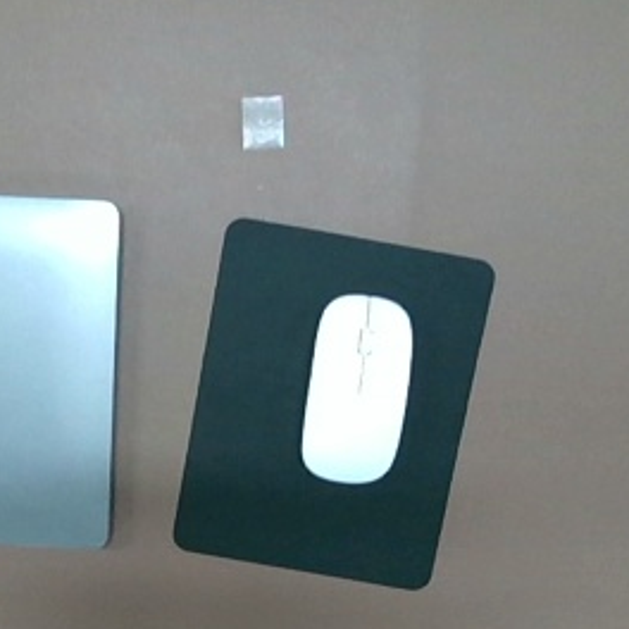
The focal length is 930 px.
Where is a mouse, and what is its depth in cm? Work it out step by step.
Pixel: (358, 389)
Edges: (345, 481), (371, 297)
Size in pixels = √((371 − 345)² + (481 − 297)²) = 186 px
True size ≈ 11.3 cm
Depth = focal length × true size ÷ size in pixels = 930 × 11.3 ÷ 186 = 56.5 cm
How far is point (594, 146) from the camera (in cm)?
54.3
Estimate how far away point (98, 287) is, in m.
0.549
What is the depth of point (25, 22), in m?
0.541
